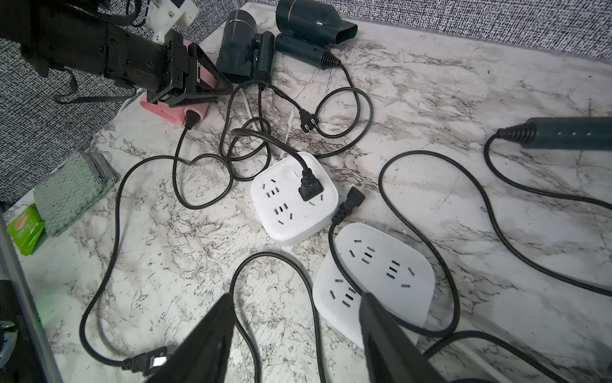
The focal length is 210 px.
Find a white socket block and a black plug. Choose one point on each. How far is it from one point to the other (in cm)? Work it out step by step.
White socket block: pixel (292, 218), depth: about 25.2 cm
Black plug: pixel (311, 188), depth: about 25.5 cm
Difference across the image: about 4.0 cm
Depth difference = 25.5 - 25.2 = 0.3 cm
Straight-line distance = sqrt(difference across the image^2 + depth difference^2) = sqrt(4.0^2 + 0.3^2) = 4.0 cm
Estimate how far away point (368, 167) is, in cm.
29.7
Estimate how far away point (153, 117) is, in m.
0.449
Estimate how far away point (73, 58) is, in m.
0.209
